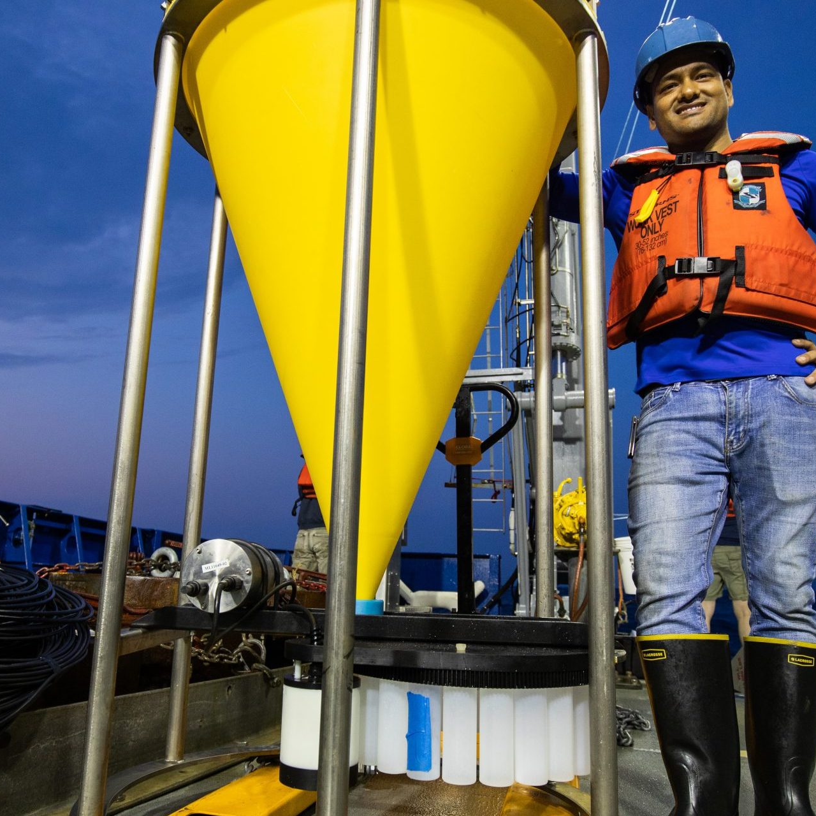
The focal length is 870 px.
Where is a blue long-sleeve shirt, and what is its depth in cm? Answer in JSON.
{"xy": [773, 340], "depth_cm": 185.4}
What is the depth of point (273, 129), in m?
1.739
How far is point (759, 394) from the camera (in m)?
1.798
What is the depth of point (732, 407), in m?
1.817
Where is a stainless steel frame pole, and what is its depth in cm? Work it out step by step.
Location: (200, 469)
Edge pixels: (171, 758), (220, 194)
Apparent size = sqrt((220 - 171)**2 + (758 - 194)**2) = 566 px
Physical size ~ 138.8 cm
Distance from the camera = focal length * physical size / apparent size = 870 * 138.8 / 566 = 213.3 cm
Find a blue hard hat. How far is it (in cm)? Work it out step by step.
Location: (675, 43)
Edge pixels: (637, 67), (721, 33)
Apparent size = sqrt((721 - 637)**2 + (67 - 33)**2) = 91 px
Physical size ~ 20.5 cm
Distance from the camera = focal length * physical size / apparent size = 870 * 20.5 / 91 = 196.0 cm
